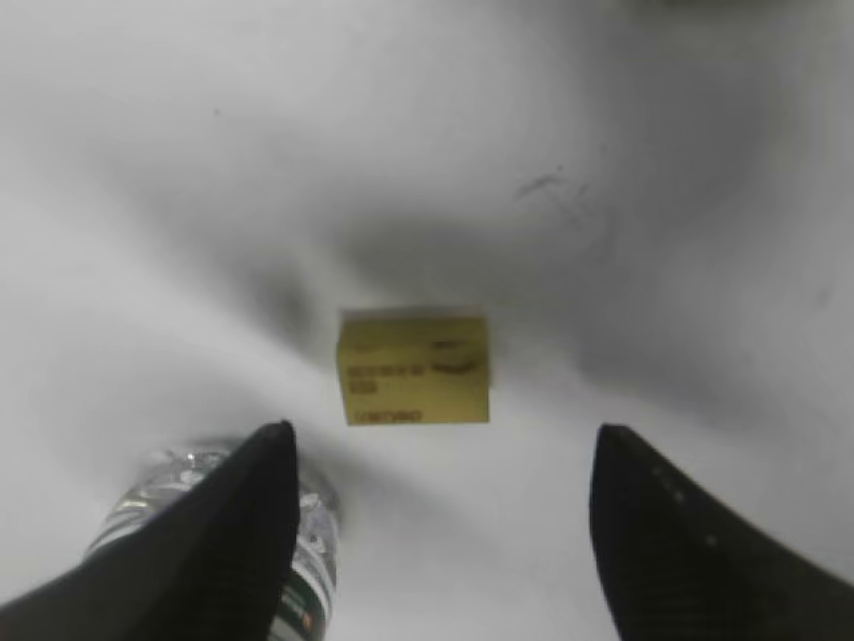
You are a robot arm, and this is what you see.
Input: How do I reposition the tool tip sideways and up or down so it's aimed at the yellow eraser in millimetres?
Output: 5 mm to the left, then 11 mm up
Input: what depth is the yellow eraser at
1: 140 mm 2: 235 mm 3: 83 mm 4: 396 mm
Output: 1: 140 mm
